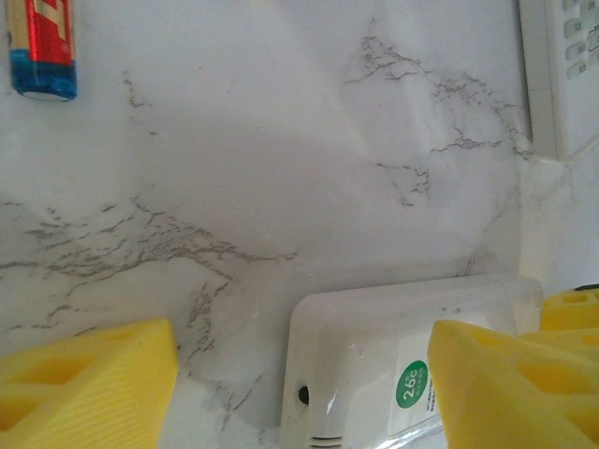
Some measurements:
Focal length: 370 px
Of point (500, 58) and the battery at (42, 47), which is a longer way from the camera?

Point (500, 58).

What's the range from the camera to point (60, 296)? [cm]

About 7.8 cm.

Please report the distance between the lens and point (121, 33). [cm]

About 7.7 cm.

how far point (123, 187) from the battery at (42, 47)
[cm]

About 3.0 cm.

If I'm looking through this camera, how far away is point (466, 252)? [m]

About 0.157 m.

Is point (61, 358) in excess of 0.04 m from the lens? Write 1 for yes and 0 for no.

1

